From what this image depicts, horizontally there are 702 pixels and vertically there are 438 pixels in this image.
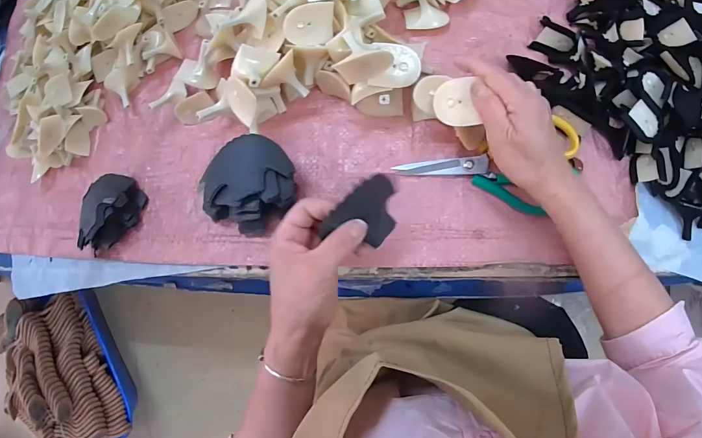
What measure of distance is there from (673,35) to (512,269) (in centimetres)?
32.0

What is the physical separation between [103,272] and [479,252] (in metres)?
0.441

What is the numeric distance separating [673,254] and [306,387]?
424mm

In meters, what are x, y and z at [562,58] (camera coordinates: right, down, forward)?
(0.225, -0.190, 0.377)

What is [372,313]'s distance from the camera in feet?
1.521

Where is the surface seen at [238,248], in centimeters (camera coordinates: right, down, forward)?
(-12.1, 2.9, 41.2)

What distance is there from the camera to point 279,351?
1.021 ft

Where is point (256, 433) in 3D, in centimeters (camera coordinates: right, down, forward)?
(-9.9, 19.4, 33.0)

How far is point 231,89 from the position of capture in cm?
37.3

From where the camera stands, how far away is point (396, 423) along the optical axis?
0.238m

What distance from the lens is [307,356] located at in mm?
327

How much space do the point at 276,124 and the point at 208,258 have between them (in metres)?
0.159

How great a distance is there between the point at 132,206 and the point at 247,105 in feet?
0.636

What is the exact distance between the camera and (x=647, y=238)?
353 mm

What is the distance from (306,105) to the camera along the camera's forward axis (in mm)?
417

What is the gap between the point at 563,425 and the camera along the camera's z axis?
0.668 feet

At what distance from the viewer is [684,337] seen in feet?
0.811
